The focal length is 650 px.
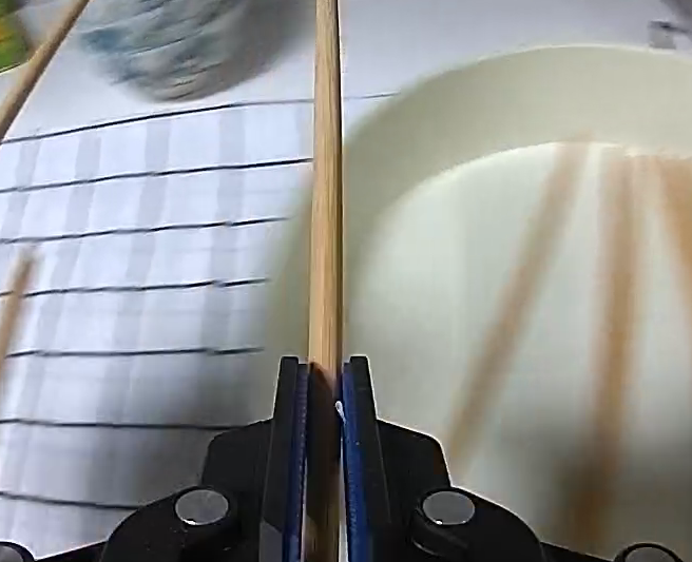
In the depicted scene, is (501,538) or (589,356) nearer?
(501,538)

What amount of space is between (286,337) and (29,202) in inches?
9.17

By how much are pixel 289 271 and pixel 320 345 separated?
0.374 feet

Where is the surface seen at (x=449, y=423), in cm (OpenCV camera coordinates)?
(4.0, 5.5, 24.6)

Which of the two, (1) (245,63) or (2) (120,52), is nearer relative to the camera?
(2) (120,52)

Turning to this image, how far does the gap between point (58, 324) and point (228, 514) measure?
0.904ft

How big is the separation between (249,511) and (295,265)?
0.161m

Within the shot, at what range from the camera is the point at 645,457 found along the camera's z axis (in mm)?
226

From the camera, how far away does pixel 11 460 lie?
27.2 cm

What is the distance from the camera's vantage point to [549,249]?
0.940 ft

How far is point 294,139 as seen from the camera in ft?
1.186

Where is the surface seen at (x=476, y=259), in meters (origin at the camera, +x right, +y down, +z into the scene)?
(0.059, -0.009, 0.288)

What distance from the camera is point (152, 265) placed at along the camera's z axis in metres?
0.334

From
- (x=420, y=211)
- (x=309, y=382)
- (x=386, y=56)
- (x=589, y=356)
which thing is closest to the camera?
(x=309, y=382)

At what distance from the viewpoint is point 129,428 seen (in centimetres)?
28.0

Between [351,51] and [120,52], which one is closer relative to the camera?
[120,52]

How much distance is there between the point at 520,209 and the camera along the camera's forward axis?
30.1 centimetres

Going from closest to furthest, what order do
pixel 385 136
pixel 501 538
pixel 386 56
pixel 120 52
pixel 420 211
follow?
pixel 501 538
pixel 385 136
pixel 420 211
pixel 120 52
pixel 386 56

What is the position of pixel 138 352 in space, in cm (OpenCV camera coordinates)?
(-10.0, 3.6, 30.3)

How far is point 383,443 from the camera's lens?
99 mm

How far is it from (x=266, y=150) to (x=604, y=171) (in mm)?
187

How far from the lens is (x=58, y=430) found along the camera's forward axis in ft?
0.921

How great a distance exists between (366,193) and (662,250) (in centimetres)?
14.2
